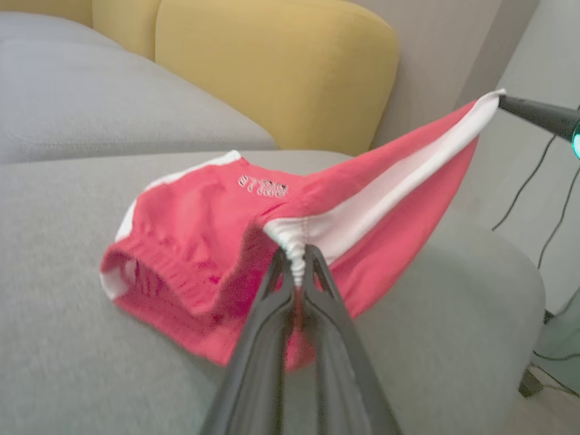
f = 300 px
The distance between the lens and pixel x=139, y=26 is 146.5 cm.
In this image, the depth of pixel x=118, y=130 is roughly 54.3 cm.
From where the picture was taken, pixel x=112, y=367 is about 15.7 cm away.
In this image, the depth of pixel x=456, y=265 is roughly 36.0 cm.
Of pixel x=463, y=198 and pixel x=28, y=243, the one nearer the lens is pixel x=28, y=243.
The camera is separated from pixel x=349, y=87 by 76.3 cm.
